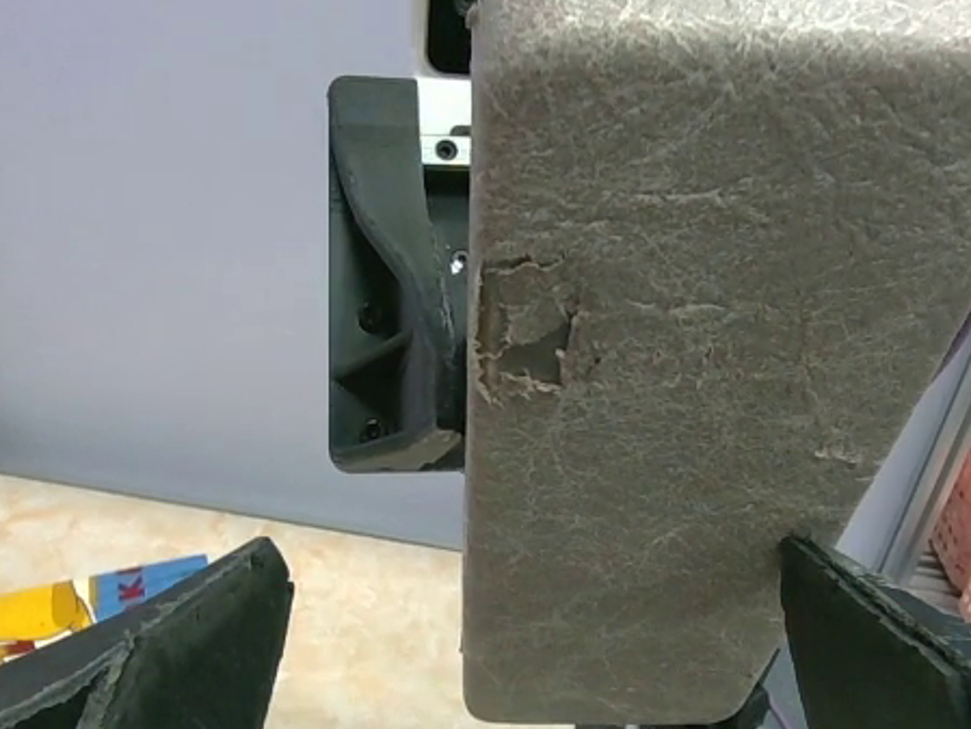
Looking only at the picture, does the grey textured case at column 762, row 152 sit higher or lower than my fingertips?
Higher.
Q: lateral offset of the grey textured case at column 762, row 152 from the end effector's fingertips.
24 millimeters to the right.
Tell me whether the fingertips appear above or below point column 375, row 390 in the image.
Below.
